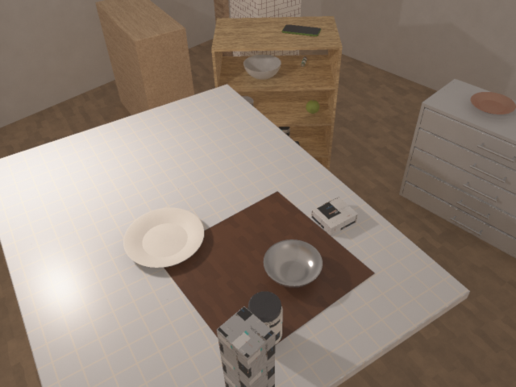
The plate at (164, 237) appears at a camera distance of 1129 mm.
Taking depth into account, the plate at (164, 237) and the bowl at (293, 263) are 322 mm apart.
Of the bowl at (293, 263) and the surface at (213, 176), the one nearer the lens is the bowl at (293, 263).
